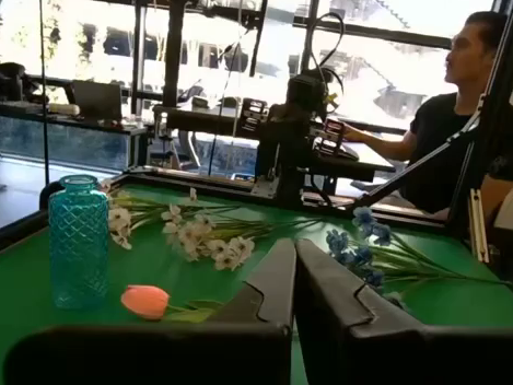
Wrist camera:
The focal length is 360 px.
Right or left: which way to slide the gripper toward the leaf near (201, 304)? For the leaf near (201, 304), it's left.
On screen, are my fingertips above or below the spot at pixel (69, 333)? The fingertips appear above the spot at pixel (69, 333) in the image.
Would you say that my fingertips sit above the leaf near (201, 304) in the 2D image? Yes.
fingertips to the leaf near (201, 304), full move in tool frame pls Move the gripper 7.9 cm to the left, 19.9 cm down and 23.4 cm forward.
